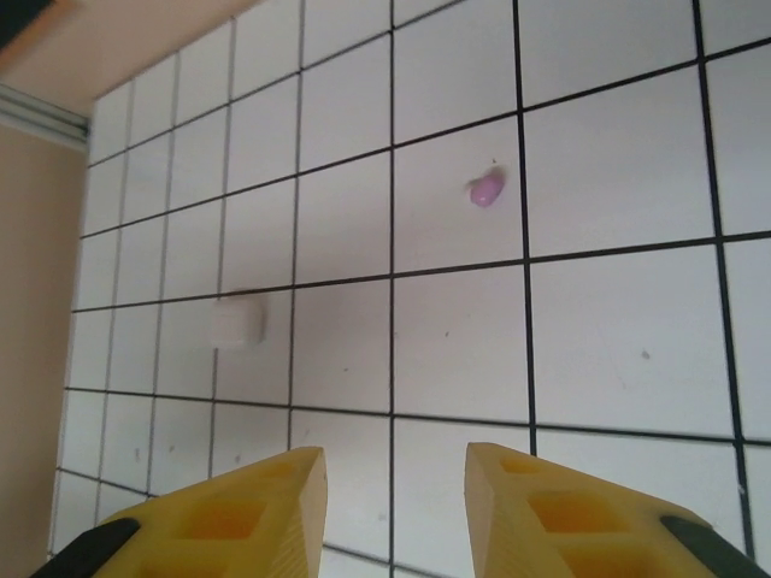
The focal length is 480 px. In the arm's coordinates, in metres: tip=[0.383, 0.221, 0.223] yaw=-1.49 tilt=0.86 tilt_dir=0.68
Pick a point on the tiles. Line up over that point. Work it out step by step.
Tiles: pixel (443, 223)
Where the gripper would land: (604, 419)
Error right in the image ≈ -0.088 m
Error up in the image ≈ 0.133 m
Image right, in the arm's axes = (cos(yaw), sin(yaw)) = (cos(-1.49), sin(-1.49)) = (0.081, -0.997)
Image up, in the arm's axes = (-sin(yaw), cos(yaw)) = (0.997, 0.081)
Move = error right × image right + error up × image up = -0.088 × (0.081, -0.997) + 0.133 × (0.997, 0.081) = (0.125, 0.099) m
New position = tip + move = (0.383, 0.221) + (0.125, 0.099) = (0.508, 0.320) m
Length of the move = √(0.125² + 0.099²) = 0.159 m
Lined up already (within 0.02 m)? 0.159 ≥ 0.02, so no
